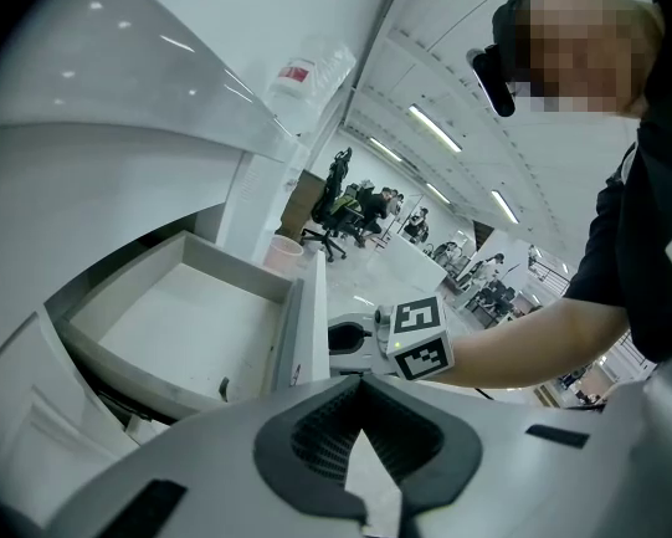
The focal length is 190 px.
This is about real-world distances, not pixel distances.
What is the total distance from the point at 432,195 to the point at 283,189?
226.65 inches

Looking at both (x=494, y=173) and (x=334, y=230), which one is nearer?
(x=334, y=230)

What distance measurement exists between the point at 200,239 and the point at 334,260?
2.135 meters

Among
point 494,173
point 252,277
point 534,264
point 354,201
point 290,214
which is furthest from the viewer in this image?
point 534,264

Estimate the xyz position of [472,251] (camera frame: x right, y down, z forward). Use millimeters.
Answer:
(4223, -618, 4989)

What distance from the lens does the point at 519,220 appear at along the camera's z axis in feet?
11.858

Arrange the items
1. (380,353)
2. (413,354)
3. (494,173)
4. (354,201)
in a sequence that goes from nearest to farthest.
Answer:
1. (413,354)
2. (380,353)
3. (354,201)
4. (494,173)

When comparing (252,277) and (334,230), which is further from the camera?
(334,230)

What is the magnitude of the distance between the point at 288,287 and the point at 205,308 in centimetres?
14.9

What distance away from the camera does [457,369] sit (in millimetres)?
199

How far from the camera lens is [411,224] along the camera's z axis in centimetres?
468.8

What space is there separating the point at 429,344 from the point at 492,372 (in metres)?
0.124

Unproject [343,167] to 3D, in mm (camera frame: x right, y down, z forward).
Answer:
(64, -1144, 2000)

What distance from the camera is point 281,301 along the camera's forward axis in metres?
0.369

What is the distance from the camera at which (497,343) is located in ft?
0.592

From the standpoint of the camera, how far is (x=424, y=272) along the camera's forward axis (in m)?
3.470

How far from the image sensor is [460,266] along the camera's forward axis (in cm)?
502.4

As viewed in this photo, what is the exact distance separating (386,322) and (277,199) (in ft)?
2.539

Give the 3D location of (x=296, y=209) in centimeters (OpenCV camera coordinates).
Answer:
(-37.9, -56.4, 175.9)

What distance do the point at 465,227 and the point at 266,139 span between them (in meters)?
6.633

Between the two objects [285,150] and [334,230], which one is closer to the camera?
[285,150]

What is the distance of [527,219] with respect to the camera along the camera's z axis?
3298 mm

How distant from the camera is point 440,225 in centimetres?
521.9
